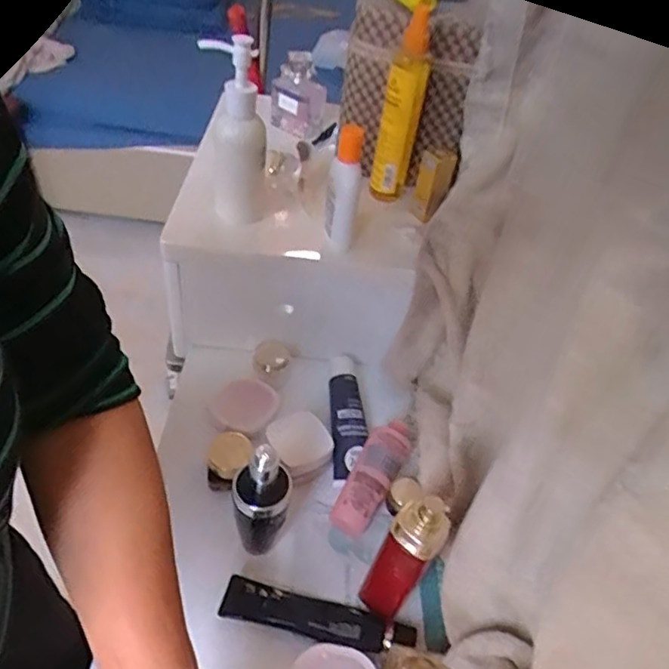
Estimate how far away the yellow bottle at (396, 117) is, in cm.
66.6
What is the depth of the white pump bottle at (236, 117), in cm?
61.3
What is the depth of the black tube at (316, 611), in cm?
48.8
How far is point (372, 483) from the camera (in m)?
0.55
